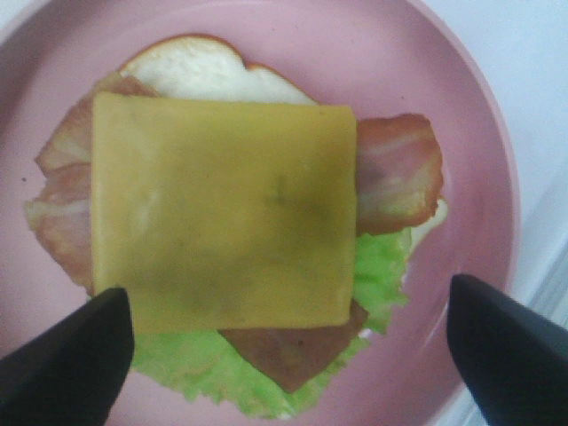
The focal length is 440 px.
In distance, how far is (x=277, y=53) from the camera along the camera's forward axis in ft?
0.588

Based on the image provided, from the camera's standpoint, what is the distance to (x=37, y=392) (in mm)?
77

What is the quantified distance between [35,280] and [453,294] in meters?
0.145

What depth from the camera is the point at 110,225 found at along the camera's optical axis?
0.137 metres

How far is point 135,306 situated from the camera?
0.142 meters

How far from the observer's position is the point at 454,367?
17.8 centimetres

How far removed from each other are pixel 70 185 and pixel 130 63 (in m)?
0.046

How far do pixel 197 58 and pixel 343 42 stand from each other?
63 mm

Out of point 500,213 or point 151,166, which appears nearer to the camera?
point 151,166

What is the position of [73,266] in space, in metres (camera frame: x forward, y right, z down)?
(0.141, -0.066, 0.022)

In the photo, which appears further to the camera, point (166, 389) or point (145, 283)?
point (166, 389)

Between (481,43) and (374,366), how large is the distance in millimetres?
150

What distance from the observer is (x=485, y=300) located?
3.99 inches

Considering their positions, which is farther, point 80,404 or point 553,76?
point 553,76

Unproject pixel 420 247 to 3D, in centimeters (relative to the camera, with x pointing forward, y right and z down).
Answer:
(19.8, 6.1, 2.3)

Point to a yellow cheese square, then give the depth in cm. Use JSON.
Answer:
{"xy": [223, 209], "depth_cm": 14.3}

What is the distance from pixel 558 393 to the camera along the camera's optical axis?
77mm

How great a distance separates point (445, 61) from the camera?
6.69 inches
